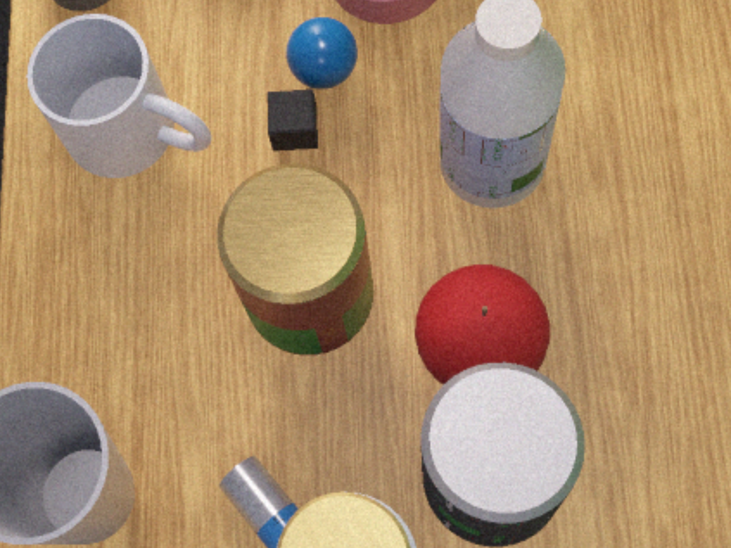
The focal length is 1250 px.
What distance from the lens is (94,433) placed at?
0.650m

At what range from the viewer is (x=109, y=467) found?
0.591 m

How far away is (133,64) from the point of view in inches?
29.34

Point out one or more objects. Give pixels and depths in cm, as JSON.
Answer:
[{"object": "mug", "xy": [95, 85], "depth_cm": 76.5}, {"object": "bottle", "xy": [500, 102], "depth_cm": 61.4}, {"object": "can", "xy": [500, 453], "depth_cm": 57.7}]

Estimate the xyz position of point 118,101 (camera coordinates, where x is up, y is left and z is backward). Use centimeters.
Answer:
(10.7, 15.2, -76.1)

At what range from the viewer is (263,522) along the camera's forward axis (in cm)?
65.7

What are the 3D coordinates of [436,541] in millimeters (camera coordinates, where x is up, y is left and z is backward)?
(-142, -37, -674)

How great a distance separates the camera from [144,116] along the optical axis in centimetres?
70.2

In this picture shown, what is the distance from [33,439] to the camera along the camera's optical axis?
65.4 cm

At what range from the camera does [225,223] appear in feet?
2.029

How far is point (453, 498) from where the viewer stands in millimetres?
574
